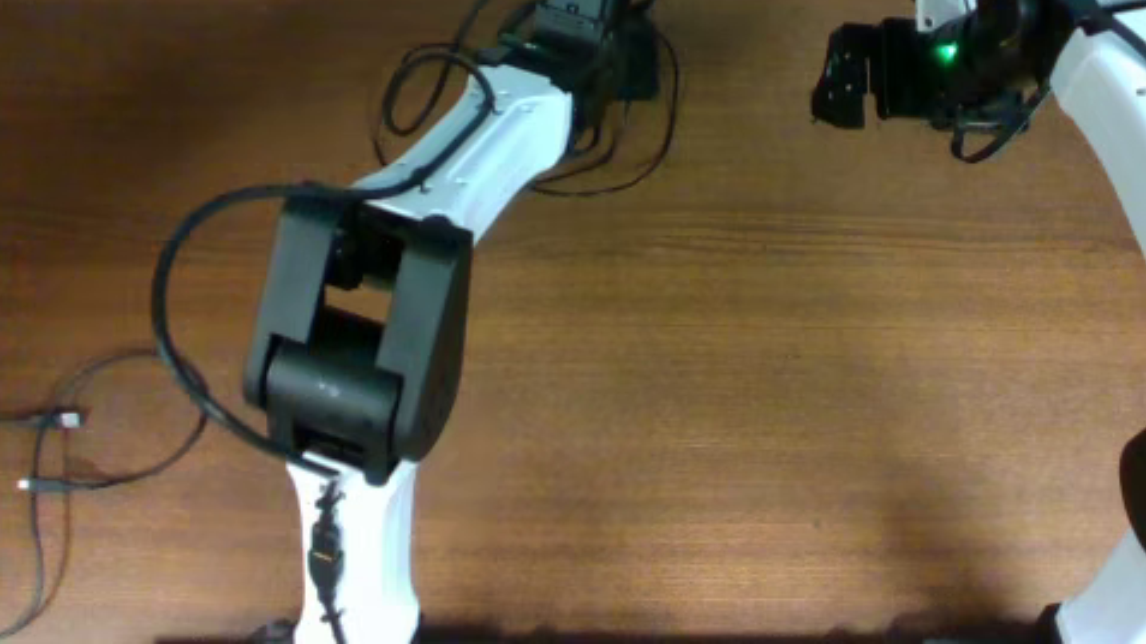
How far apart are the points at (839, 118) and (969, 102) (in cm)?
8.1
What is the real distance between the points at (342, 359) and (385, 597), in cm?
19.3
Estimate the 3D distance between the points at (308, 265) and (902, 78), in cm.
38.1
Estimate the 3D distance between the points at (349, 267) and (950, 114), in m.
0.384
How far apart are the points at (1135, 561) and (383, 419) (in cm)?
39.4
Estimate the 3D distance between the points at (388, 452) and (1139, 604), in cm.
40.0
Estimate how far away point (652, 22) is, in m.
0.865
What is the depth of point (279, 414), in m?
0.546
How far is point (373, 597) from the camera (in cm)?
62.8
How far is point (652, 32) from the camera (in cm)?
86.7
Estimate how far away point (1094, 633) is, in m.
0.643
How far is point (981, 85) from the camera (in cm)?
65.8
